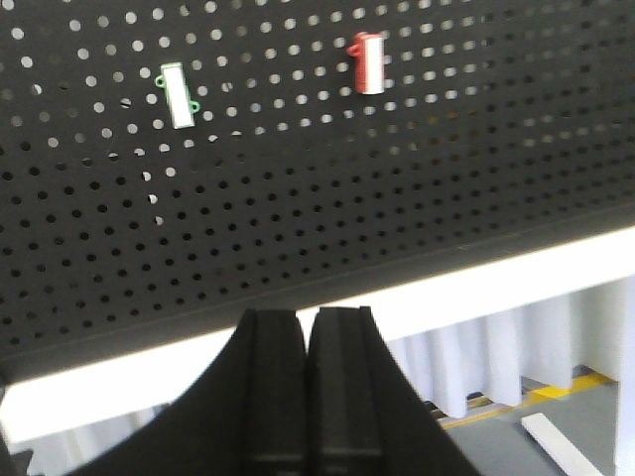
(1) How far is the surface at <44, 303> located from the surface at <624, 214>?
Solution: ~47.0 cm
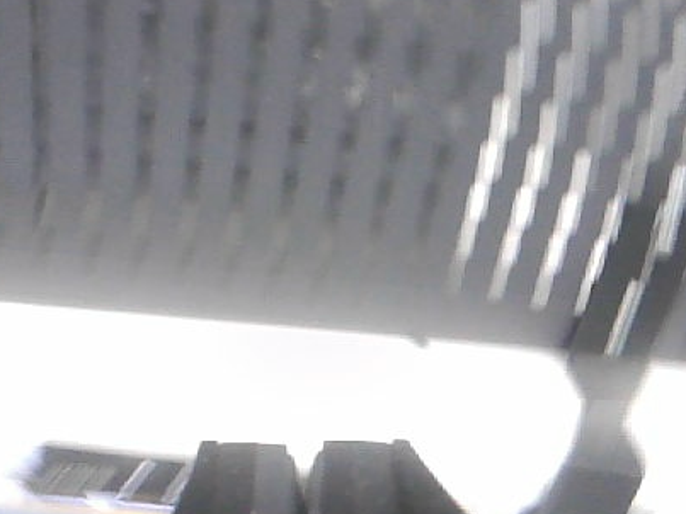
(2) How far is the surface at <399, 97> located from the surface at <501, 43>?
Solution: ~3.5 cm
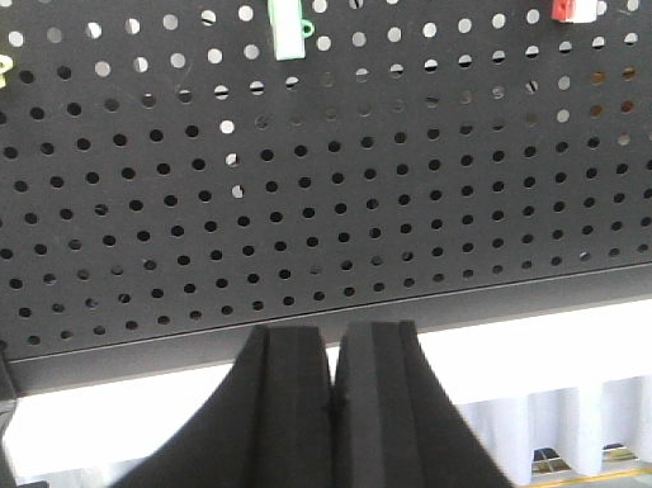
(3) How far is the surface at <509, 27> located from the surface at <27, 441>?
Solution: ~29.5 cm
